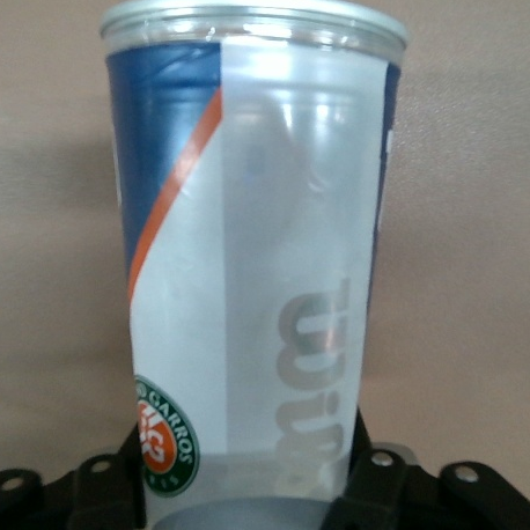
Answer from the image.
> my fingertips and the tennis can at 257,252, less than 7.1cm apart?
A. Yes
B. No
B.
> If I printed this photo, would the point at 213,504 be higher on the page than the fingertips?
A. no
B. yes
A.
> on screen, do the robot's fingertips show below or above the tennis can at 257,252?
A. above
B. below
B.
